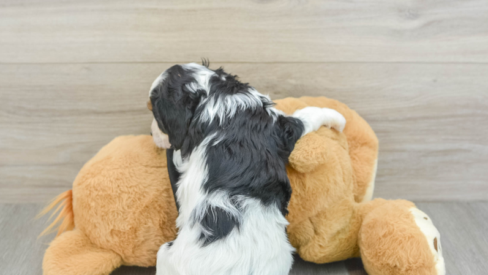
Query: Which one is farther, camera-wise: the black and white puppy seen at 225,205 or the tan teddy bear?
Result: the tan teddy bear
